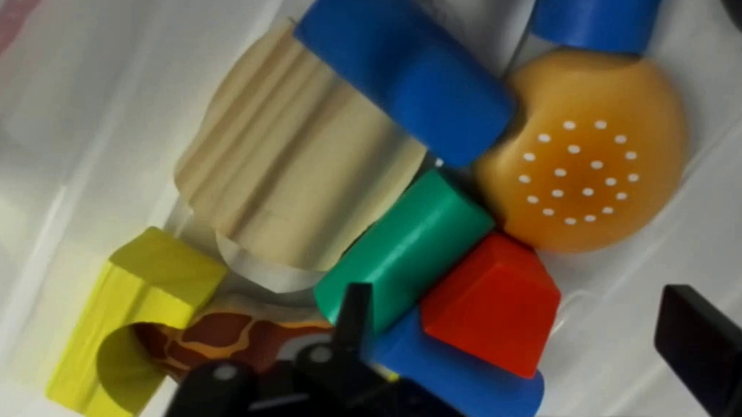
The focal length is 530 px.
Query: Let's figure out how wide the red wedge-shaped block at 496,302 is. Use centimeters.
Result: about 3.7 cm
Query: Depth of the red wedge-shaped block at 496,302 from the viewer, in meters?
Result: about 0.164 m
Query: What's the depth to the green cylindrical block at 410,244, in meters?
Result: about 0.167 m
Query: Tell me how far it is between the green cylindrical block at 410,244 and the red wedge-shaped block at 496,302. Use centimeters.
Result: about 3.2 cm
